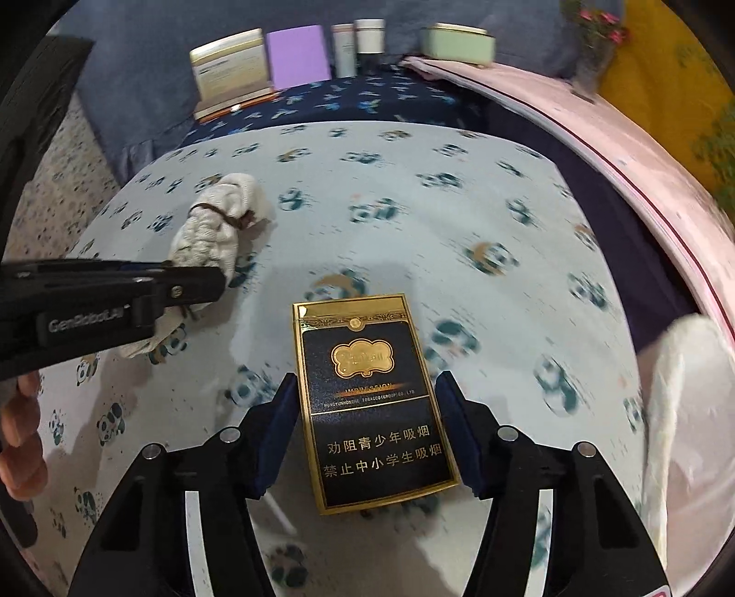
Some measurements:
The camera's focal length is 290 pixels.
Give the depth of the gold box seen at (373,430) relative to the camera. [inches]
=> Estimated at 3.9 inches.
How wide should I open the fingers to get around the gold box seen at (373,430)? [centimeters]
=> About 5.2 centimeters, judging by the image.
